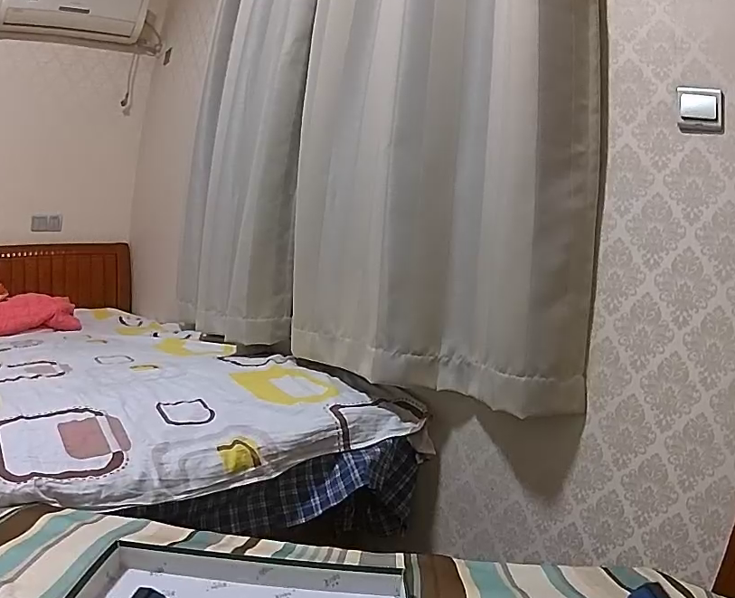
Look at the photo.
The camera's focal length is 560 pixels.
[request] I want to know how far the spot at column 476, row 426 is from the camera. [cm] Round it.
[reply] 116cm
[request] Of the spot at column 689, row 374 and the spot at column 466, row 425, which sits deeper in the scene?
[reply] the spot at column 466, row 425
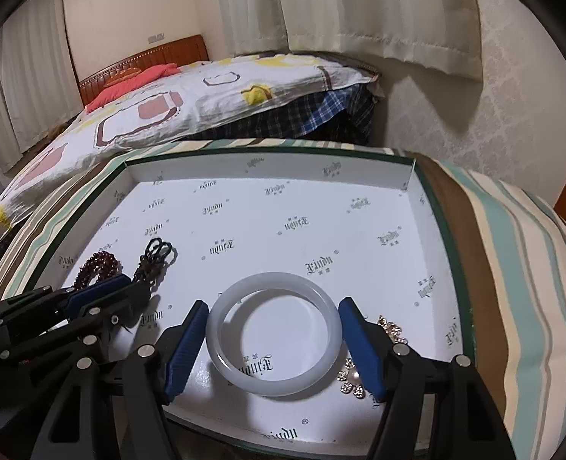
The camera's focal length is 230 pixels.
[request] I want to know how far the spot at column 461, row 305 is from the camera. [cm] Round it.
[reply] 9cm
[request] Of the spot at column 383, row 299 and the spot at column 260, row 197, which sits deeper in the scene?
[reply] the spot at column 260, row 197
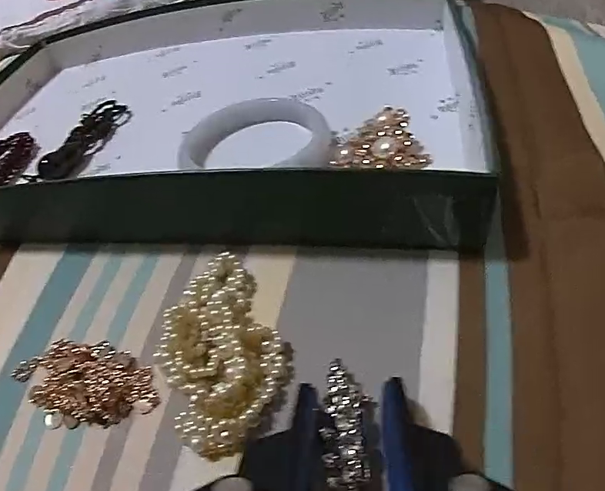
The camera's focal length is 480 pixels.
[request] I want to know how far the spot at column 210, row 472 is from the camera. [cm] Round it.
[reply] 12cm
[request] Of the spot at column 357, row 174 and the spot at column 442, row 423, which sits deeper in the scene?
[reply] the spot at column 357, row 174
